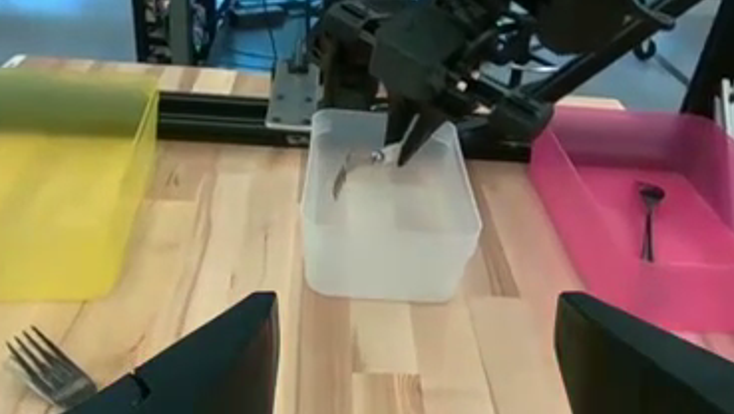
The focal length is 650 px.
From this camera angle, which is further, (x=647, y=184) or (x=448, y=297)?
(x=647, y=184)

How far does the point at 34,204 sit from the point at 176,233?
12.4 centimetres

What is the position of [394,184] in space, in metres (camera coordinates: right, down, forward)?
(0.025, -0.021, 0.584)

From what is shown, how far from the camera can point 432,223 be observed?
0.54 metres

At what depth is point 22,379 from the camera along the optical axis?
37.7 cm

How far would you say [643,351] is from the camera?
0.267ft

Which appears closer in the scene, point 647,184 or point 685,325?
point 685,325

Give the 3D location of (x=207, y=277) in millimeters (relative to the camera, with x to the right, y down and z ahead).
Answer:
(-117, 52, 470)

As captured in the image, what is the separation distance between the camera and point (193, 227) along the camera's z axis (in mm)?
517

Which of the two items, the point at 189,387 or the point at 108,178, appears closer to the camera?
the point at 189,387

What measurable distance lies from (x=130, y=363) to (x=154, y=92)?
286 mm

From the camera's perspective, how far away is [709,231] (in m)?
0.59

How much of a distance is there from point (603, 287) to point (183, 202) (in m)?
0.34

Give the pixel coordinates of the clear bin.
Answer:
(392,223)

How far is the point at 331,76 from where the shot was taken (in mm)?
613

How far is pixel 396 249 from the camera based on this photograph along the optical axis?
0.44 metres

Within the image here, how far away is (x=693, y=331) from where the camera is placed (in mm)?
473

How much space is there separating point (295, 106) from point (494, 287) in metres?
0.30
